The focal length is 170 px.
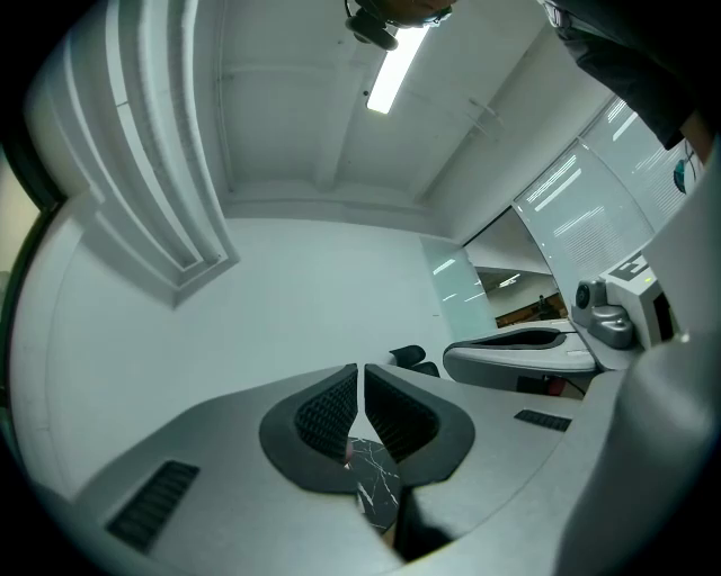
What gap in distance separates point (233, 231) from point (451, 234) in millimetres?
3000

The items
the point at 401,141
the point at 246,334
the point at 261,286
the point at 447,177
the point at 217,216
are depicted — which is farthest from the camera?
the point at 447,177

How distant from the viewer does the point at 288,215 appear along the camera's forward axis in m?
1.867

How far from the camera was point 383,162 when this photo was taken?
2.201 meters

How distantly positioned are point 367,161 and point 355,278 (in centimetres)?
182.3

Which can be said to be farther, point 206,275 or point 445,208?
point 445,208

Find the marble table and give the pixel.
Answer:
[381,486]

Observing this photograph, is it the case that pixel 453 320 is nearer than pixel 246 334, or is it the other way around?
pixel 246 334

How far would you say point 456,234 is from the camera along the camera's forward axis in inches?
97.69

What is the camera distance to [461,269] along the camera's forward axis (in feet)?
7.094

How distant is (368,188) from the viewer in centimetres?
253.0

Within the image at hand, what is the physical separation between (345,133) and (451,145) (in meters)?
1.622

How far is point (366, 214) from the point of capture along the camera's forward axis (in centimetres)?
230.0

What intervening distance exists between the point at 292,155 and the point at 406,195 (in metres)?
1.968

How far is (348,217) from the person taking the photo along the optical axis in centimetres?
216.1

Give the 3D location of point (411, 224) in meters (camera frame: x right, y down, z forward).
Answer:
(0.785, -0.970, 2.562)

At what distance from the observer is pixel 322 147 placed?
5.603 ft

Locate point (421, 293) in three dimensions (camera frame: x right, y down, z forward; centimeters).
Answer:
(64.6, 8.6, 178.6)
